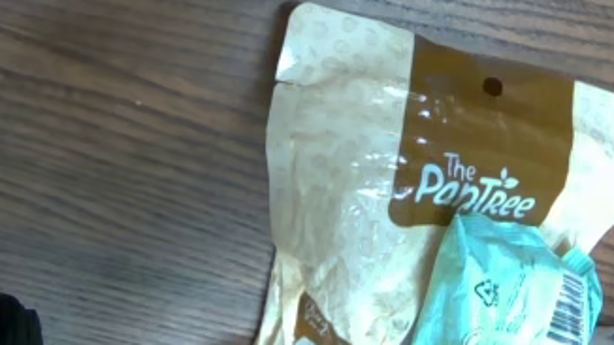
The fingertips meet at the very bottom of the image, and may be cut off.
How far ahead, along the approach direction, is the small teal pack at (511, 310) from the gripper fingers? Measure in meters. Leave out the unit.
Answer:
0.081
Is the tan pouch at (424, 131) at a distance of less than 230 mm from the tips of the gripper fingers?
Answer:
yes
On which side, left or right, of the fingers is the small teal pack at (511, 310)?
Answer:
right
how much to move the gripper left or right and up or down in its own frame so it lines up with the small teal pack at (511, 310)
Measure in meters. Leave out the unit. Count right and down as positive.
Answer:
[0.061, 0.074]
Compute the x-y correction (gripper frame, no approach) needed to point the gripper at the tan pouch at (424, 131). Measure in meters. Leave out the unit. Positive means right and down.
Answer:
[0.032, 0.021]
